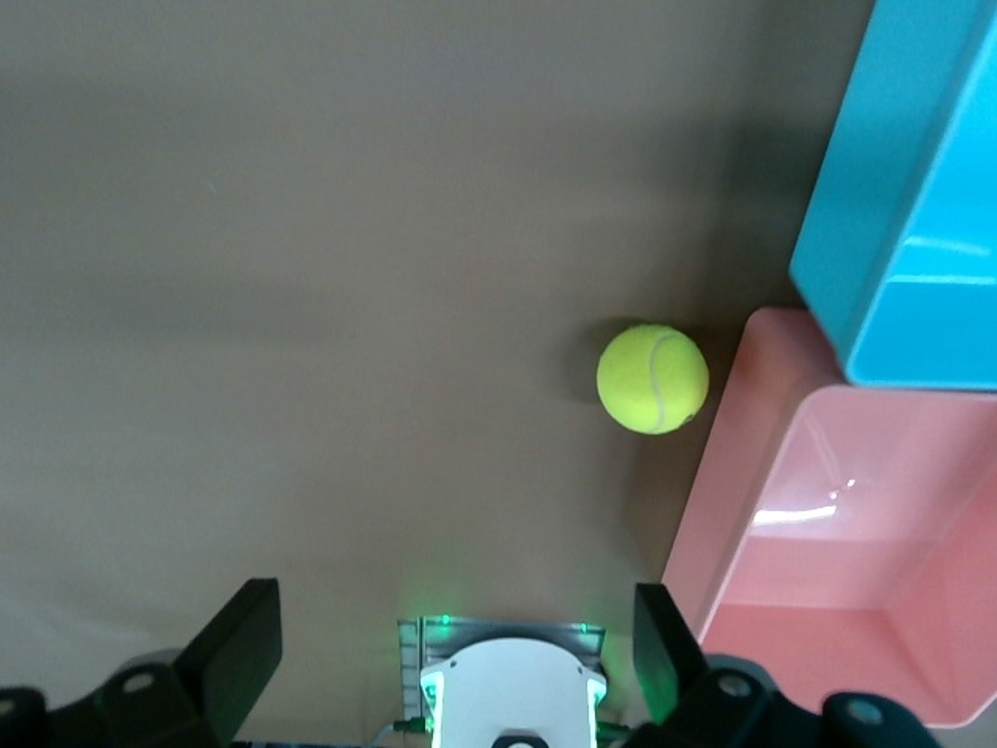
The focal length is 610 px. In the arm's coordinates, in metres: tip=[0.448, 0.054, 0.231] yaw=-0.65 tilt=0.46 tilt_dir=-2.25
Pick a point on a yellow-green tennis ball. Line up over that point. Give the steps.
Yellow-green tennis ball: pixel (651, 377)
Going straight down, the gripper lands at: (484, 265)
Offset right in the picture ≈ 0.098 m
Offset up in the picture ≈ -0.053 m
Picture right, in the arm's axes = (cos(yaw), sin(yaw)) = (cos(-0.65), sin(-0.65)) = (0.796, -0.605)
Picture up, in the arm's axes = (-sin(yaw), cos(yaw)) = (0.605, 0.796)
Move = offset right * picture right + offset up * picture up = 0.098 * (0.796, -0.605) + (-0.053) * (0.605, 0.796) = (0.046, -0.101) m
Goal = tip + move = (0.448, 0.054) + (0.046, -0.101) = (0.494, -0.047) m
Distance to move = sqrt(0.046^2 + (-0.101)^2) = 0.111 m
Lined up before moving (within 0.02 m)? 0.111 >= 0.02, so no
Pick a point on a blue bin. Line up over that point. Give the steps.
Blue bin: pixel (894, 257)
Going straight down, the gripper lands at: (484, 265)
Offset right in the picture ≈ 0.176 m
Offset up in the picture ≈ 0.045 m
Picture right, in the arm's axes = (cos(yaw), sin(yaw)) = (cos(-0.65), sin(-0.65)) = (0.796, -0.605)
Picture up, in the arm's axes = (-sin(yaw), cos(yaw)) = (0.605, 0.796)
Move = offset right * picture right + offset up * picture up = 0.176 * (0.796, -0.605) + 0.045 * (0.605, 0.796) = (0.167, -0.071) m
Goal = tip + move = (0.448, 0.054) + (0.167, -0.071) = (0.615, -0.017) m
Distance to move = sqrt(0.167^2 + (-0.071)^2) = 0.181 m
Lined up before moving (within 0.02 m)? 0.181 >= 0.02, so no
